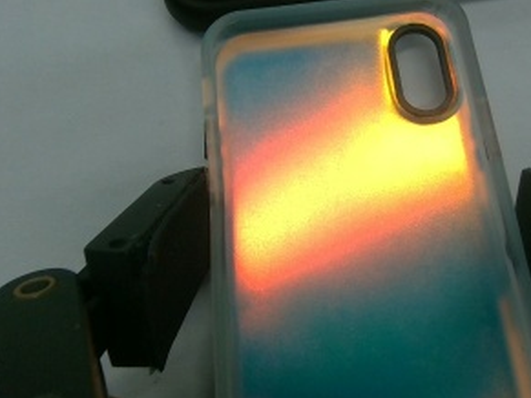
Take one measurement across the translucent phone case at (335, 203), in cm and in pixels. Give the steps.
True size ≈ 6.5 cm
Edges: (211, 208), (510, 197)
Apparent size = √((510 − 211)² + (208 − 197)²) = 299 px
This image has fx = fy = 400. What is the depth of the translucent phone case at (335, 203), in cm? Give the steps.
Distance = focal length × true size ÷ apparent size = 400 × 6.5 ÷ 299 = 8.7 cm
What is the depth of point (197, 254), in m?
0.08
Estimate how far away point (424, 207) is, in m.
0.08
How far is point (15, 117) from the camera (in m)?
0.11
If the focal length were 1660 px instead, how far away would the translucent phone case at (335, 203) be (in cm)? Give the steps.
Distance = focal length × true size ÷ apparent size = 1660 × 6.5 ÷ 299 = 36.1 cm
